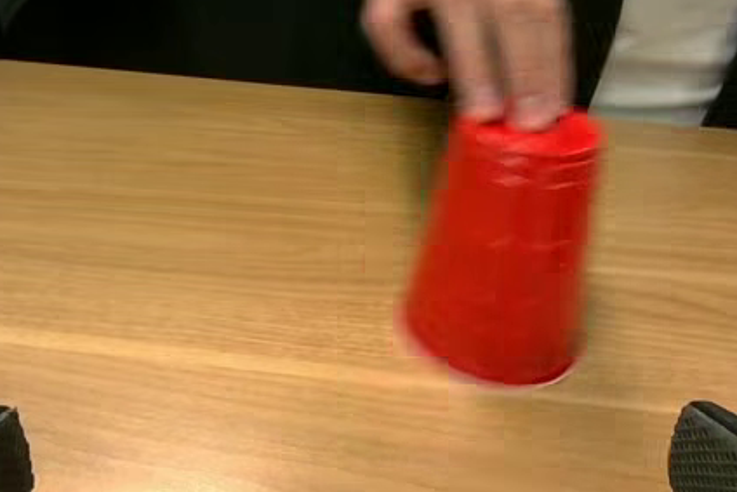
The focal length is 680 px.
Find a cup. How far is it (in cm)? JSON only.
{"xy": [494, 296], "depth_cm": 29.6}
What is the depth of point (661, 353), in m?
0.341
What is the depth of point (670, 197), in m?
0.485
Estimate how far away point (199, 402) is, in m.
0.295
